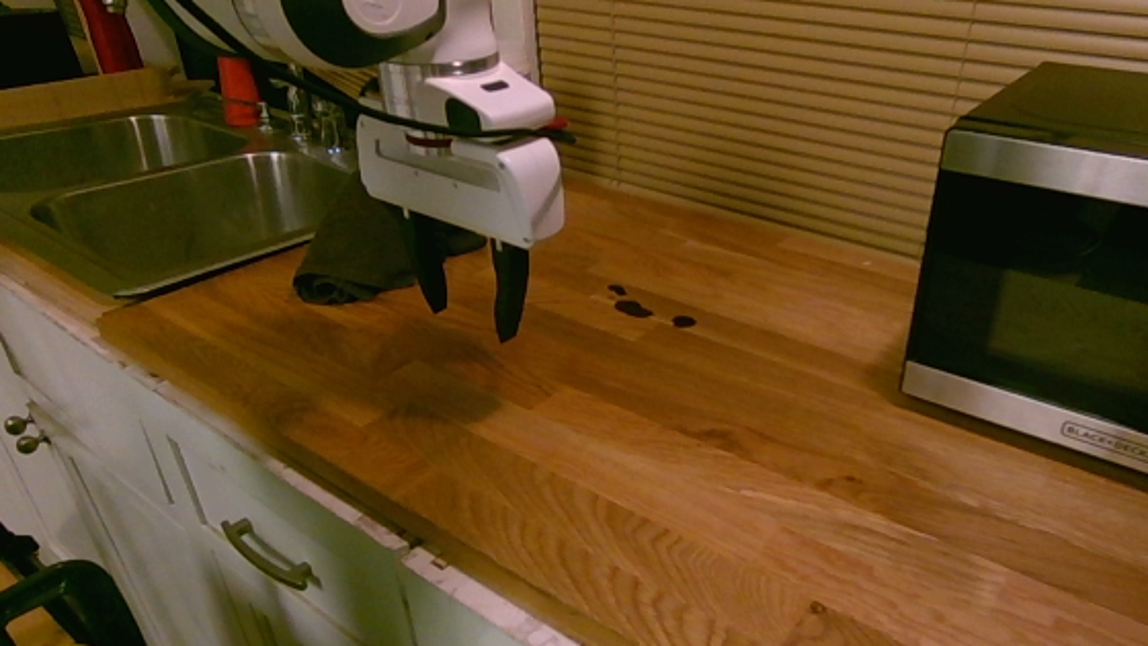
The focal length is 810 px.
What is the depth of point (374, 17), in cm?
46.8
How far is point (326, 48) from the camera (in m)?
0.466
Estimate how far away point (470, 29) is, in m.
0.550
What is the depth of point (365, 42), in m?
0.471
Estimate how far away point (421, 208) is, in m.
0.641
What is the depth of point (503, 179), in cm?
56.7
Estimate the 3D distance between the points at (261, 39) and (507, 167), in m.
0.161
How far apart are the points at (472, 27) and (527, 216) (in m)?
0.131
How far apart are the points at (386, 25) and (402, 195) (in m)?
0.190
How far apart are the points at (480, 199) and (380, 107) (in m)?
0.129
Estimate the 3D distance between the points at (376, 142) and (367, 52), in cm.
17.3
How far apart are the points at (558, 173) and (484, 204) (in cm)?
6.0
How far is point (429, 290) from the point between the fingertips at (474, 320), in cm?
4.7
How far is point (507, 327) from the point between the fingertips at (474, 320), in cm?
5.1
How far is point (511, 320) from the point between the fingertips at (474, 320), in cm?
5.2
